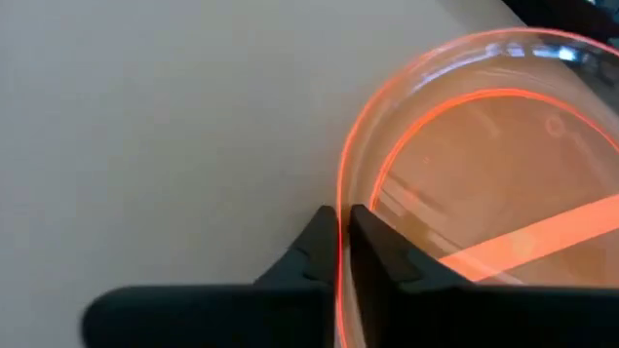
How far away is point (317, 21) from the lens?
0.113m

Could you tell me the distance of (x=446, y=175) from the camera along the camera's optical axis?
12.7 centimetres

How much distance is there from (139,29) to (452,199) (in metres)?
0.127

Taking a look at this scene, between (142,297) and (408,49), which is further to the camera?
(408,49)

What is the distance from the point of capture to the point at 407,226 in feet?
0.399

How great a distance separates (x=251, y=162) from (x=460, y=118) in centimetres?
8.9

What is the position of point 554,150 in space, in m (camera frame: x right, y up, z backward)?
(0.106, 0.010, -0.136)

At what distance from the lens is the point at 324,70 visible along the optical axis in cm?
11.1

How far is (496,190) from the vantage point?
130mm

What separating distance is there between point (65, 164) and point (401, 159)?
0.369ft

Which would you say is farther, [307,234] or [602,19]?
[602,19]

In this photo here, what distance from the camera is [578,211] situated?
13.4 centimetres

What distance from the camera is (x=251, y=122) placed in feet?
0.341

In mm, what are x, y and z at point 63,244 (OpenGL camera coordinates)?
(-70, -20, -89)

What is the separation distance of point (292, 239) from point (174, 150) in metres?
0.047

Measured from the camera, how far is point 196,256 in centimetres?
9.6

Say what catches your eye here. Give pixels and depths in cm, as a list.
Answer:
- small orange plate (485,194): 12.9 cm

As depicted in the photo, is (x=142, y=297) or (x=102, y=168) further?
(x=102, y=168)
